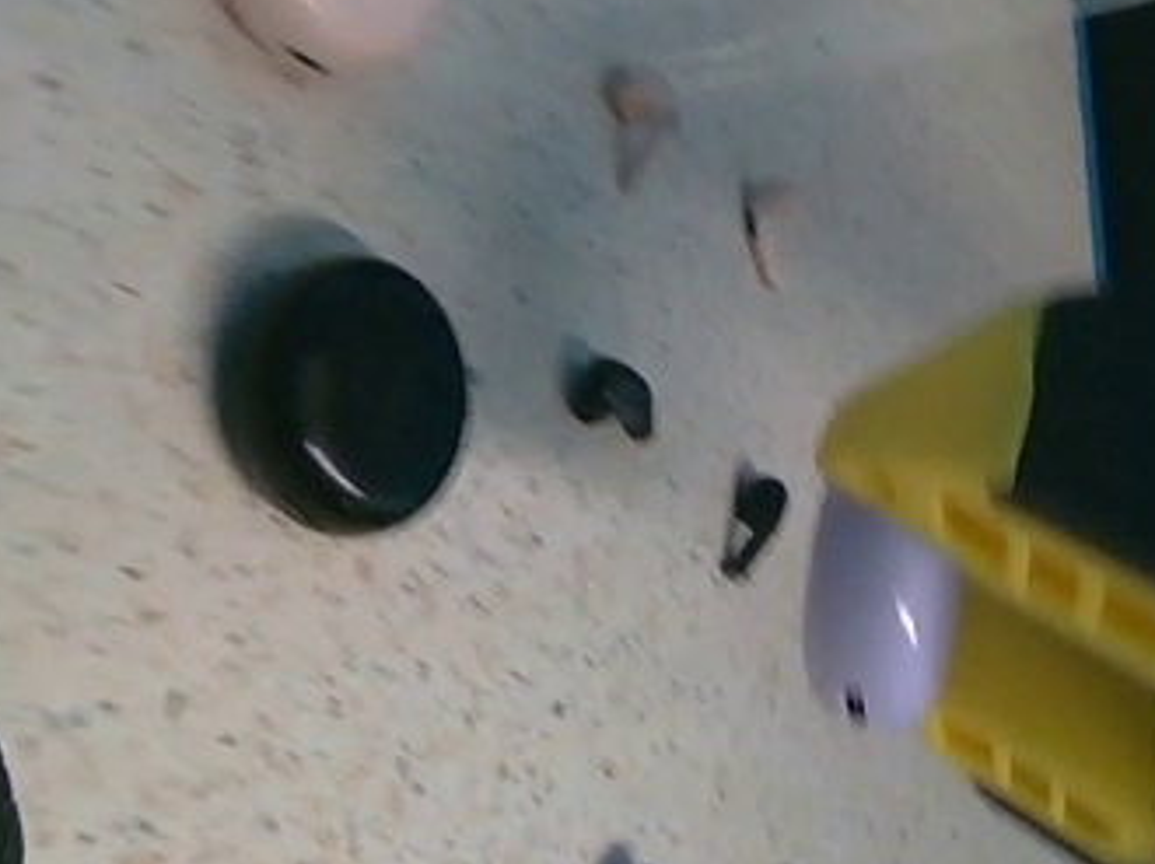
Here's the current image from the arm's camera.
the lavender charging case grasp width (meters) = 0.023
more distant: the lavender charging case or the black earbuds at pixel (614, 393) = black earbuds
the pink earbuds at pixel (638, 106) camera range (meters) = 0.351
